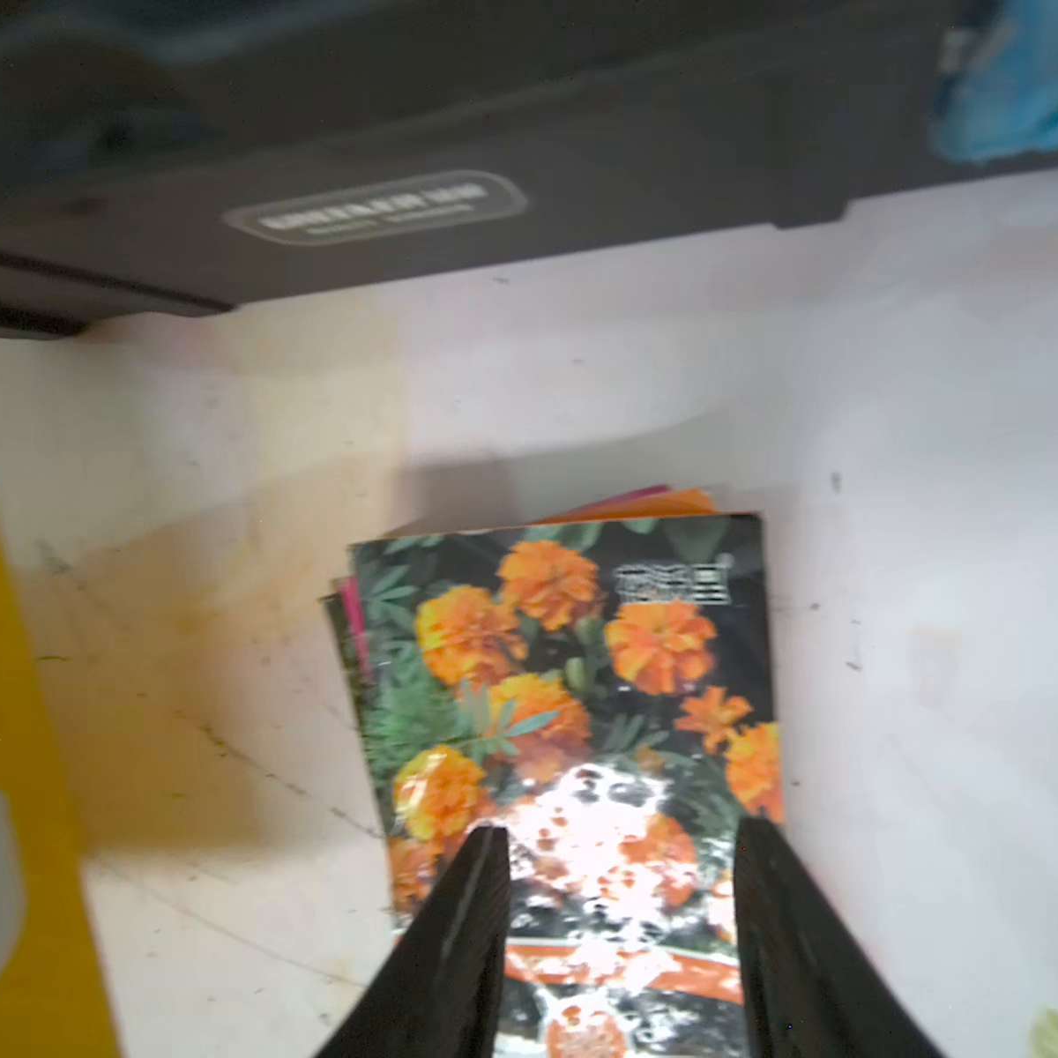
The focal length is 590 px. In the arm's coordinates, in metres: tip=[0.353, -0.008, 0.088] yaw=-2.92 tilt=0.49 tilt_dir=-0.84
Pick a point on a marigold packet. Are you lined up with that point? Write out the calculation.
Marigold packet: pixel (562, 696)
Going straight down, the gripper lands at: (668, 744)
Error right in the picture ≈ -0.027 m
Error up in the picture ≈ 0.008 m
Picture right, in the arm's axes = (cos(yaw), sin(yaw)) = (cos(-2.92), sin(-2.92)) = (-0.976, -0.220)
Picture up, in the arm's axes = (-sin(yaw), cos(yaw)) = (0.220, -0.976)
Move = error right × picture right + error up × picture up = -0.027 × (-0.976, -0.220) + 0.008 × (0.220, -0.976) = (0.028, -0.002) m
New position = tip + move = (0.353, -0.008) + (0.028, -0.002) = (0.381, -0.010) m
Length of the move = √(0.028² + (-0.002)²) = 0.028 m
Lined up (within 0.02 m)? 0.028 ≥ 0.02, so no
